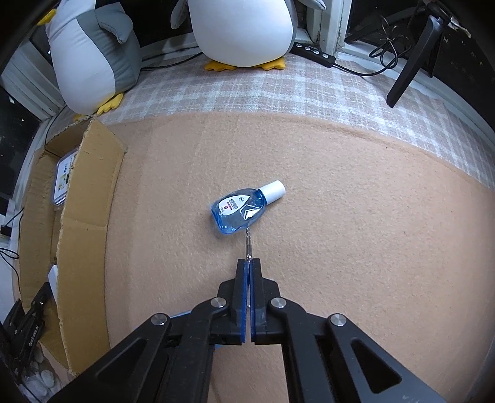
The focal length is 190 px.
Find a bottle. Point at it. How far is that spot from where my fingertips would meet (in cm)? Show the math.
Where the fingertips would meet: pixel (250, 268), depth ≈ 12.9 cm
Bottle: pixel (234, 211), depth ≈ 13.4 cm
Forward = object depth - fingertip depth = 13.4 - 12.9 = 0.5 cm
Right of the fingertips ≈ -1.1 cm
Down from the fingertips ≈ -3.9 cm
Straight-line distance = √(forward² + right² + down²) = √(0.5² + (-1.1)² + (-3.9)²) = 4.1 cm
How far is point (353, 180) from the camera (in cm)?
14.5
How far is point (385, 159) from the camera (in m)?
0.145
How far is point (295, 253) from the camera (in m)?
0.138
